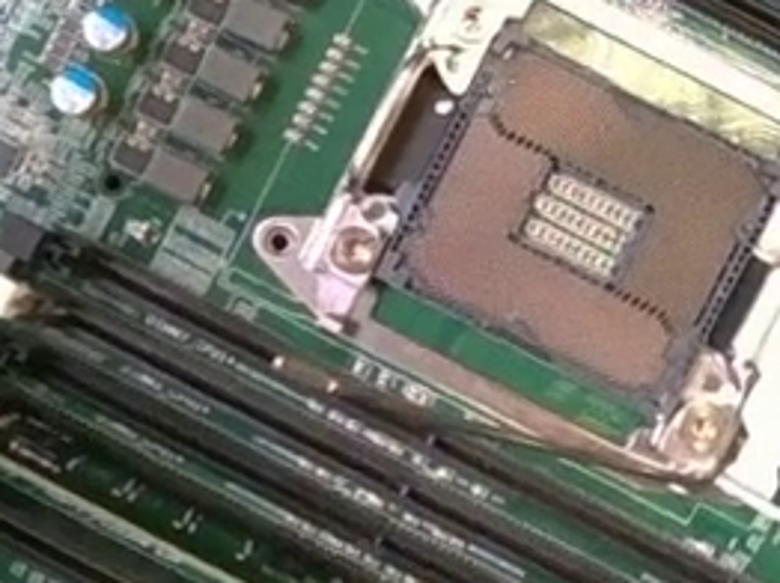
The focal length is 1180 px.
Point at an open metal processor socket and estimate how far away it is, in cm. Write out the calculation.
Location: (582, 224)
Edge pixels: (488, 411), (682, 36)
Size in pixels = √((682 - 488)² + (411 - 36)²) = 422 px
Actual size ≈ 7.7 cm
Distance = focal length × actual size / size in pixels = 1180 × 7.7 / 422 = 21.5 cm
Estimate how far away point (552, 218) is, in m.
0.215
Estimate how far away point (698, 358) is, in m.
0.213
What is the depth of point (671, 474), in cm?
21.0
